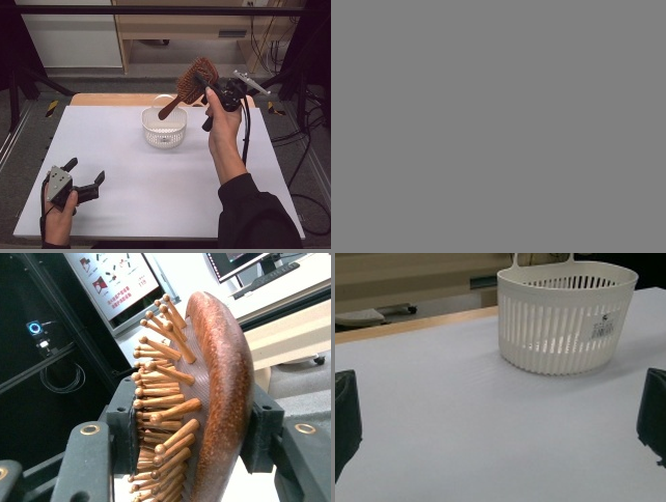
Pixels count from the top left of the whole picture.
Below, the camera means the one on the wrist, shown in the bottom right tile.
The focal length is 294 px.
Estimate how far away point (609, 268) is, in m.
0.372
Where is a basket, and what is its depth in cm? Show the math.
Position in the image: (566, 318)
Edges: (498, 281), (624, 320)
Apparent size = sqrt((624 - 498)^2 + (320 - 281)^2) = 132 px
Physical size: about 14.4 cm
Depth = focal length * physical size / apparent size = 294 * 14.4 / 132 = 32.1 cm
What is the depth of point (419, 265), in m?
1.438
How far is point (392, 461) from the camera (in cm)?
22.9
